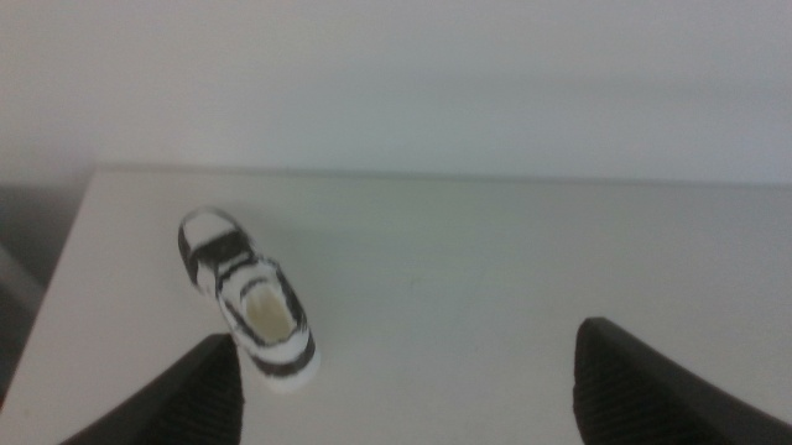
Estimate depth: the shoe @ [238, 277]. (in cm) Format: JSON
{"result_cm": 38.3}

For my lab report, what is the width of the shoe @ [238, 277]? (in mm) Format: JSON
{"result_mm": 47}

